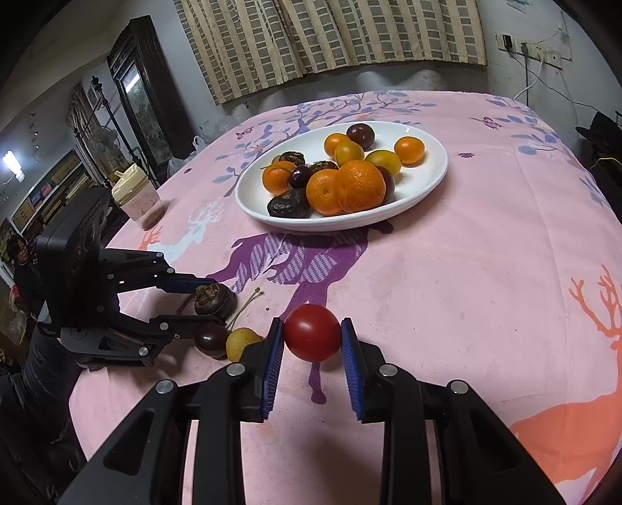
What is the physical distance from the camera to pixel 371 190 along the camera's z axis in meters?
0.17

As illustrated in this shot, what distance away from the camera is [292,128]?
0.49 m

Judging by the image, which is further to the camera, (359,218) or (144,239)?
(144,239)

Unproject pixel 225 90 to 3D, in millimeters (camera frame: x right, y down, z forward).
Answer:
(-508, -1017, 1054)

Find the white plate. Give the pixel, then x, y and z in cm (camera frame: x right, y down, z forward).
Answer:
(428, 190), at (9.7, -6.3, 17.7)

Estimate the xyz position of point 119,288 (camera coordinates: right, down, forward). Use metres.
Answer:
(-0.178, 0.022, 0.168)

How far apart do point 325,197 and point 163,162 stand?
1931 millimetres

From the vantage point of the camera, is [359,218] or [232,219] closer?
[359,218]

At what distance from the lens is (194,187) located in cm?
43.3

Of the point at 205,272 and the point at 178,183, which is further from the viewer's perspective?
the point at 178,183

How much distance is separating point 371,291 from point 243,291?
0.367ft

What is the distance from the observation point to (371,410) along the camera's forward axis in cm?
6.4

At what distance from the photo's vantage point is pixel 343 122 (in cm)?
42.9

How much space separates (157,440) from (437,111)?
0.58 metres

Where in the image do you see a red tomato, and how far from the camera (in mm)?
(312,333), 115 mm

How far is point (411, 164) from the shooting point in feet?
0.84

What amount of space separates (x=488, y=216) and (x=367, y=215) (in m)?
0.12

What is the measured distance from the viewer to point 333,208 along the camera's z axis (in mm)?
211

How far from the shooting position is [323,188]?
20.7 centimetres
